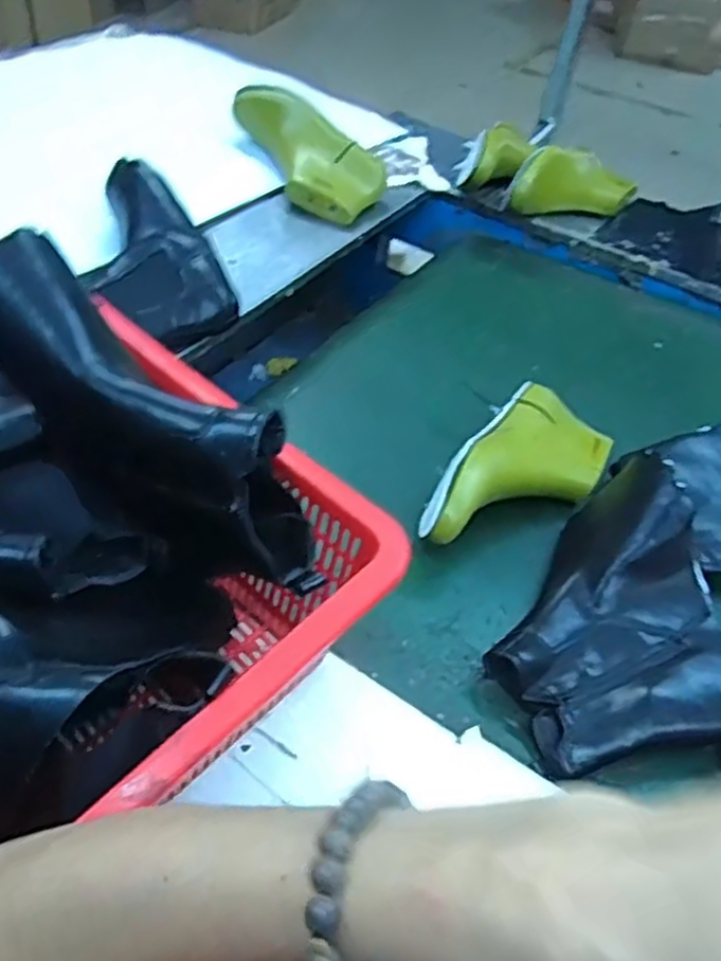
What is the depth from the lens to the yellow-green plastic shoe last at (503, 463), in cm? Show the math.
Edges: (558, 396), (420, 538)
True size across the view ≈ 18.5 cm
Size in the image = √((558 − 420)² + (538 − 396)²) = 198 px
Focal length ≈ 760 px
Depth = focal length × true size / size in the image = 760 × 18.5 / 198 = 71.0 cm
